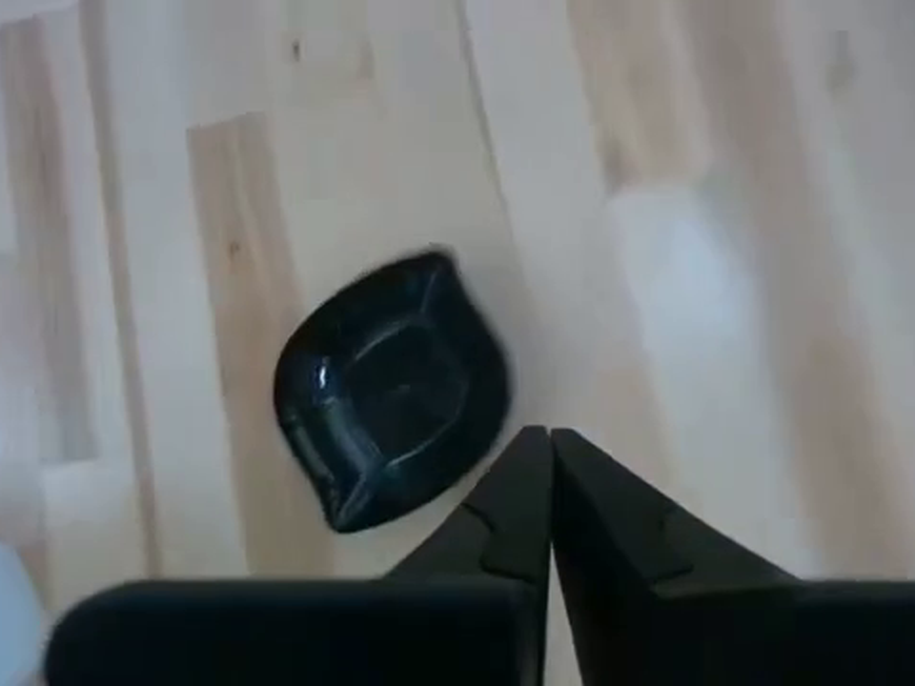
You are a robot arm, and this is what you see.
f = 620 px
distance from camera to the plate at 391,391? Approx. 23.3 centimeters.
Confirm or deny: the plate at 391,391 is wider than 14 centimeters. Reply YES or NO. NO.
